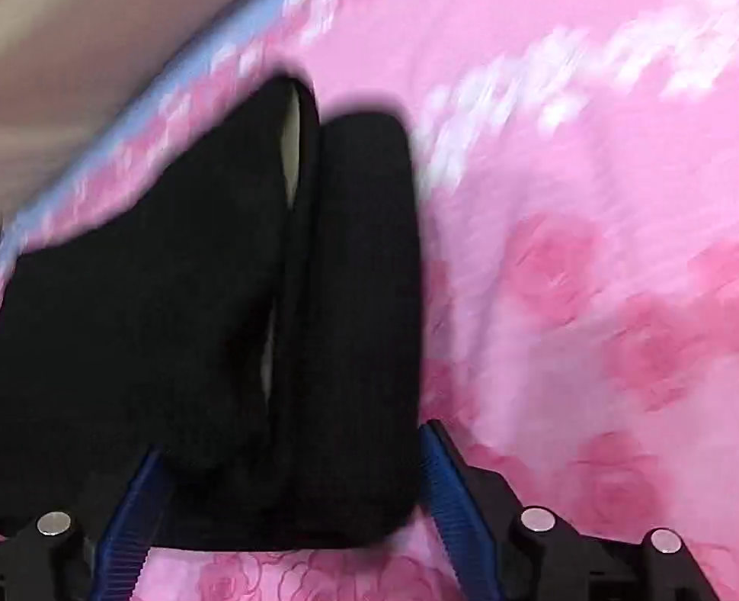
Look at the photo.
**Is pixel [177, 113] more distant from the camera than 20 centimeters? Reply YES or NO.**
YES

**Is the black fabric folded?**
Yes, it's folded.

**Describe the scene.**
A folded piece of black fabric lies on a pink cloth printed with roses and white flowers. The two blue-padded jaws of a gripper reach in from the bottom, on either side of the fabric's lower part. The top left corner shows a blurry beige area beside a light blue edge.

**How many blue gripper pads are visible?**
Two.

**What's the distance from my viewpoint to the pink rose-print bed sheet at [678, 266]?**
approximately 10.3 centimeters

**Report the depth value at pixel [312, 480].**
approximately 10.9 centimeters

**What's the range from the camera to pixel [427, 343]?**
approximately 13.9 centimeters

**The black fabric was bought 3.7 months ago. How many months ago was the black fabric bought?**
3.7 months ago.

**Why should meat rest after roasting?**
Resting lets the juices redistribute, so less is lost when the meat is cut.

